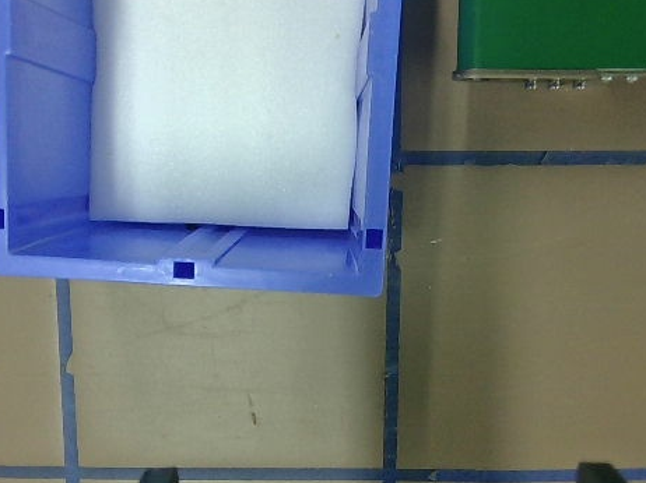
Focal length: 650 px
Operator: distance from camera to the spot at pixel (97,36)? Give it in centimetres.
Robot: 41.4 centimetres
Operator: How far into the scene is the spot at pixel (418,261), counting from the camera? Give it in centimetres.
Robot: 46.7 centimetres
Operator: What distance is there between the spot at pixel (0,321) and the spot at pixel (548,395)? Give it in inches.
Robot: 16.2 inches
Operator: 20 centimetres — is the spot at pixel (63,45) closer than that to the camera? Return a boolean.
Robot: false
